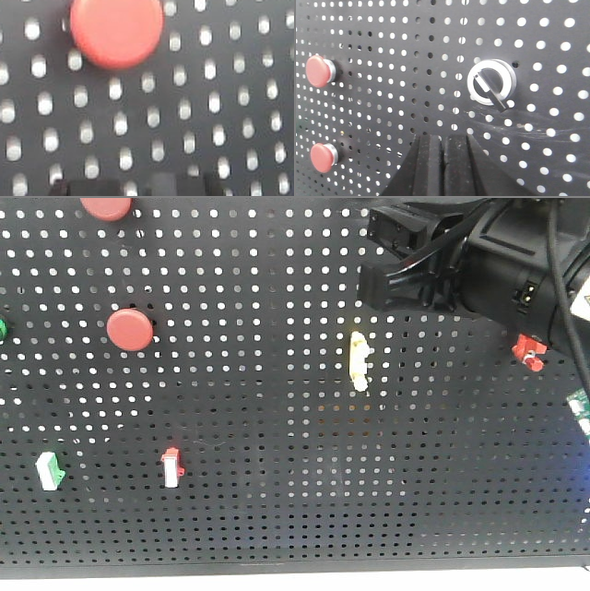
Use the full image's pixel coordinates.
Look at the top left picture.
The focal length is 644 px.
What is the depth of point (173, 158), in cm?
29.1
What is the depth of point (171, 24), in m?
0.28
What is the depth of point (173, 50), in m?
0.29
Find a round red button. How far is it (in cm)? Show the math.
Position in the image: (116, 18)
Endpoints: (69, 18), (163, 18)
Span in pixels = 163 - 69 = 94 px
Real span: about 3.9 cm
Distance = focal length * real span / span in pixels = 644 * 3.9 / 94 = 26.7 cm
